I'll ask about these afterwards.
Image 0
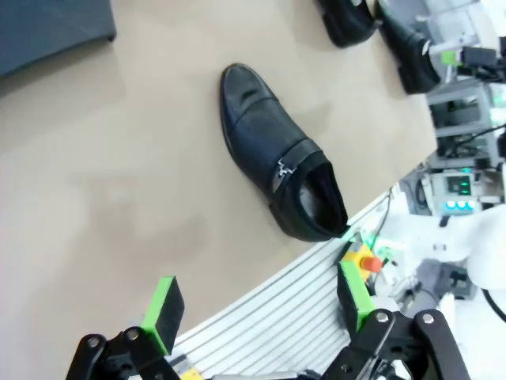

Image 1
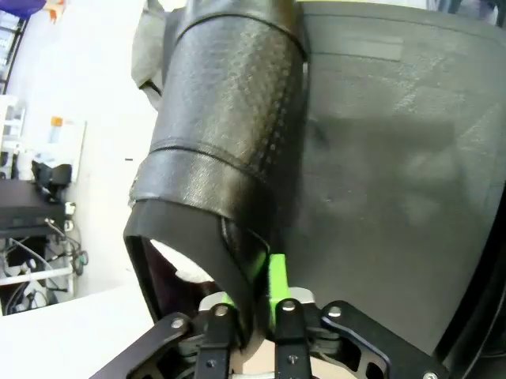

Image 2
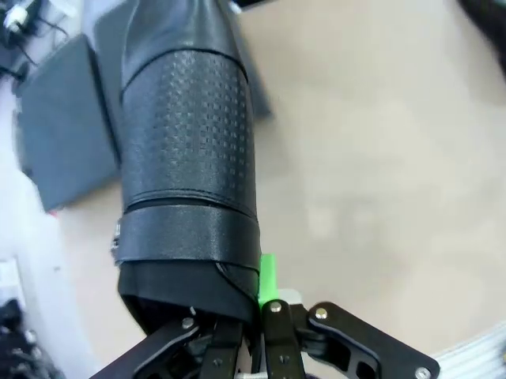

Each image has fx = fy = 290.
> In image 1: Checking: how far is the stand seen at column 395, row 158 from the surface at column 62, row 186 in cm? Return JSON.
{"result_cm": 268.8}
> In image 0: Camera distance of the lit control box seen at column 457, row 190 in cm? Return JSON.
{"result_cm": 220.9}
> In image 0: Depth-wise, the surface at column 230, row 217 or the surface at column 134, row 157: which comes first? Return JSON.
{"result": "surface at column 134, row 157"}
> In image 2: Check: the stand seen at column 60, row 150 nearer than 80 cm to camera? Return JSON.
{"result": true}
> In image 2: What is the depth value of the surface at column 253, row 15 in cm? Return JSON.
{"result_cm": 41.5}
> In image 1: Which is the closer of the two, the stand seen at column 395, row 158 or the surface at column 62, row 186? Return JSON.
{"result": "stand seen at column 395, row 158"}
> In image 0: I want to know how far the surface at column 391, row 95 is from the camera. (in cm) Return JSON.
{"result_cm": 59.2}
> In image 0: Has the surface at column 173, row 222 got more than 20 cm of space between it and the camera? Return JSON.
{"result": true}
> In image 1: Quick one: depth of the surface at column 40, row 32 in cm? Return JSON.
{"result_cm": 280.3}
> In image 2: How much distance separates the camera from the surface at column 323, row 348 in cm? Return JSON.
{"result_cm": 9.3}
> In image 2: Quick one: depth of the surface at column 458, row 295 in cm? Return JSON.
{"result_cm": 30.5}
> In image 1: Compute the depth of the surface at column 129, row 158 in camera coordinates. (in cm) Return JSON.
{"result_cm": 176.0}
